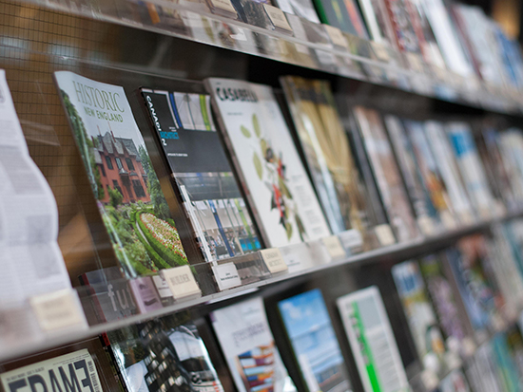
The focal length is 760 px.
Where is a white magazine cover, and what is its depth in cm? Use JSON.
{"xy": [268, 163], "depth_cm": 124.5}
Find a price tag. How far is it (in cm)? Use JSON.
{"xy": [58, 310], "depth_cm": 76.2}
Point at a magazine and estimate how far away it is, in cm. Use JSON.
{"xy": [121, 176], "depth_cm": 98.4}
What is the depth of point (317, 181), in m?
1.32
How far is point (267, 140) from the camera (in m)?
1.27
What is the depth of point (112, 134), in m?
1.00
